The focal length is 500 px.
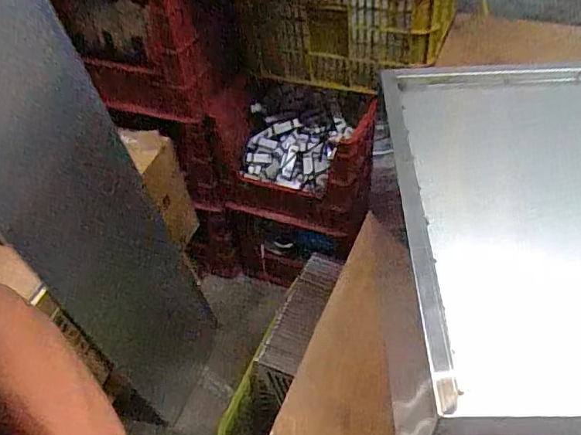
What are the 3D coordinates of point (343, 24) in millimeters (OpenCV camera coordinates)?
(132, -486, 1261)

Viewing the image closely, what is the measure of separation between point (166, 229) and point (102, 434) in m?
1.207

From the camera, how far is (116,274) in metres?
1.611

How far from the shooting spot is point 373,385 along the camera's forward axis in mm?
653

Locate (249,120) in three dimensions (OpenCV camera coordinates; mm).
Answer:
(-128, -305, 1574)

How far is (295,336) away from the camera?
1.167 meters

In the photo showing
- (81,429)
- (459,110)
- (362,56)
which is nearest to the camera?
(81,429)

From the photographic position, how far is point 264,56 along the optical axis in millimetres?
1420

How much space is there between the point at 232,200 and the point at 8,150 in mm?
675

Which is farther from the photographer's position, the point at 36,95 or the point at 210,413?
the point at 210,413

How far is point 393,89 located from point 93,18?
1049mm

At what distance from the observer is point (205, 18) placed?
1.392 m

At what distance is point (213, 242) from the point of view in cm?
173.0

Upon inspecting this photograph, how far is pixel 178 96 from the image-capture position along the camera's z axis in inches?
53.19

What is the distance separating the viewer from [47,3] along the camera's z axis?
106.2 centimetres

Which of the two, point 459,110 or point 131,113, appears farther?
point 131,113

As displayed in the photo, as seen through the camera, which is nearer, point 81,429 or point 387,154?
point 81,429

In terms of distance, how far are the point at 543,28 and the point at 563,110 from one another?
0.796 m

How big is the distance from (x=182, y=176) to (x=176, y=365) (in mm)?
607

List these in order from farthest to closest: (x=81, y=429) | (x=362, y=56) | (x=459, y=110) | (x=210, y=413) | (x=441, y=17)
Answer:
1. (x=210, y=413)
2. (x=362, y=56)
3. (x=441, y=17)
4. (x=459, y=110)
5. (x=81, y=429)

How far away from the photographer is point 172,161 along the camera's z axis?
1.435 meters

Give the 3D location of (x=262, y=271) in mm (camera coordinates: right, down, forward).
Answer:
(-96, 186, 1725)

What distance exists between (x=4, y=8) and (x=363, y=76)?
0.868 meters
